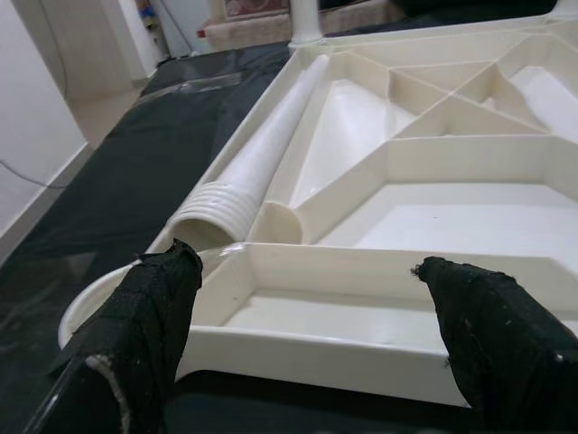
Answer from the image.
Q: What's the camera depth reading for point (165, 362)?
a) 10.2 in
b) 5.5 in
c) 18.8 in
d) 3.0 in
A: d
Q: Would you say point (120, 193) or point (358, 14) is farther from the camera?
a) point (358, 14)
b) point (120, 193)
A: a
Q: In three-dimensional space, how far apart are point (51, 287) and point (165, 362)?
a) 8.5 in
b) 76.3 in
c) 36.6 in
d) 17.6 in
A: a
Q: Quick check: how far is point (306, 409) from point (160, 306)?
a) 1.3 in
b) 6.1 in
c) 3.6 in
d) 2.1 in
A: c
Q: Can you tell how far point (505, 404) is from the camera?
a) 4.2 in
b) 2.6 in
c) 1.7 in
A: b
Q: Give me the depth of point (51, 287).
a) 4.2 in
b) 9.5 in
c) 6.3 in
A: b
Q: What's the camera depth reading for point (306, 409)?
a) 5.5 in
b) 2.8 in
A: a
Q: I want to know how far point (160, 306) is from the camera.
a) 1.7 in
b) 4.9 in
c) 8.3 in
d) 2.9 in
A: d
